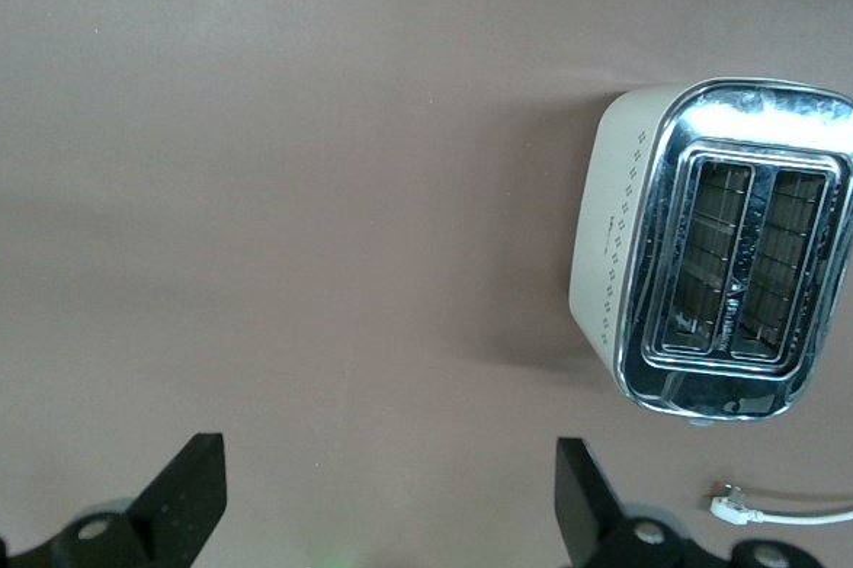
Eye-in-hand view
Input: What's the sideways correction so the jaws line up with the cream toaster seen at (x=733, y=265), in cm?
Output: 22.9 cm right.
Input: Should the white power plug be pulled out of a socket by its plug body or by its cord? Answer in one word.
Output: Body
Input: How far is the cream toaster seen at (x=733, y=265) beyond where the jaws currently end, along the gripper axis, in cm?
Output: 24.0 cm.
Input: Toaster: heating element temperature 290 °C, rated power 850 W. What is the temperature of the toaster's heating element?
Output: The toaster's heating element temperature is 290 °C.
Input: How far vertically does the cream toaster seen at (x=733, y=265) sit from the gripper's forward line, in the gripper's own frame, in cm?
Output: 1.7 cm up.
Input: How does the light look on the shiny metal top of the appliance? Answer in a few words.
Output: Bright glare near one end
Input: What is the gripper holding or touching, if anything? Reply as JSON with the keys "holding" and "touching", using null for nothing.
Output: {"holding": null, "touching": null}
